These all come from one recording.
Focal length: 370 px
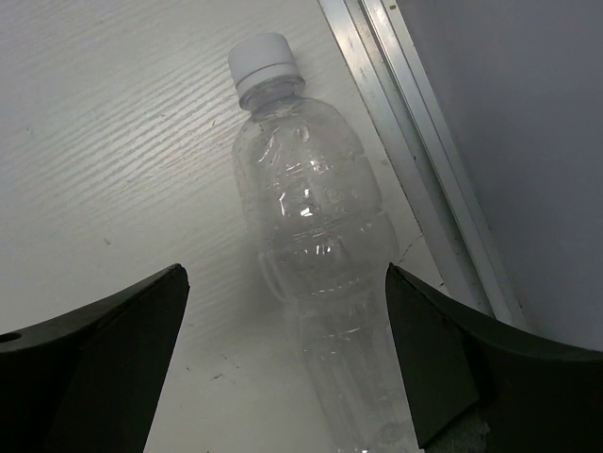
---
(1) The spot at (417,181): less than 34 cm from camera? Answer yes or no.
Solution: Yes.
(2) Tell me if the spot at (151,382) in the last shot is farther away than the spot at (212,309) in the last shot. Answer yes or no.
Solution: No.
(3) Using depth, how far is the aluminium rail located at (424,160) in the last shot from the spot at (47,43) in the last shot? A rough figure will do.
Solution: The distance is about 21 cm.
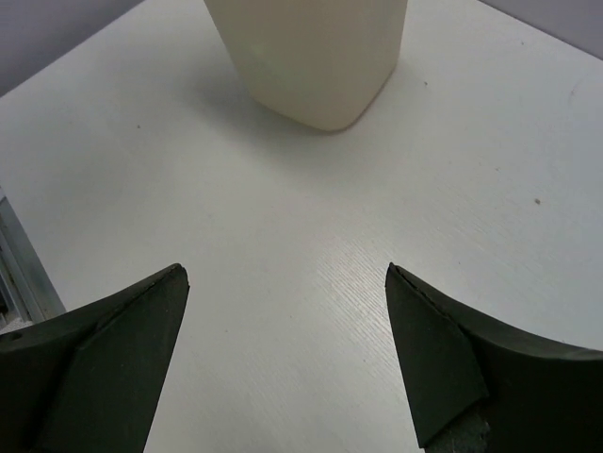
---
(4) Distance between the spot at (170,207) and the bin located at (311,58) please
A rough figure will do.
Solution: The distance is about 25 cm.
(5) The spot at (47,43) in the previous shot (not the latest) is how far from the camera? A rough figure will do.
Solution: 18 cm or so.
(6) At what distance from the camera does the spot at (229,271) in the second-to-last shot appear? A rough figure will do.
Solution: It's 21 cm away.
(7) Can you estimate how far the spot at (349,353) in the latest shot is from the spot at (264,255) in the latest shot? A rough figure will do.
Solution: The distance is about 14 cm.
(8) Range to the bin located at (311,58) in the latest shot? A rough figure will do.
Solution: 37 cm from the camera.
